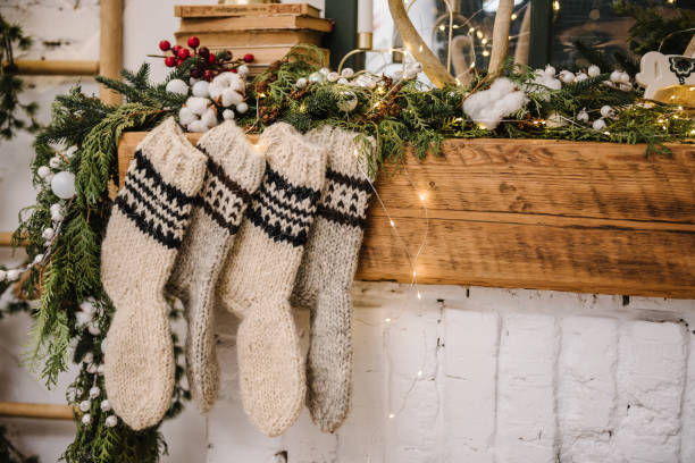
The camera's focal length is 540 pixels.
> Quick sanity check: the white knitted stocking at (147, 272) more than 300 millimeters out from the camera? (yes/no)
yes
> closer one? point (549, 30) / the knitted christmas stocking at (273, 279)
the knitted christmas stocking at (273, 279)
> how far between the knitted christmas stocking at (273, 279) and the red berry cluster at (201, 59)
~365 millimeters
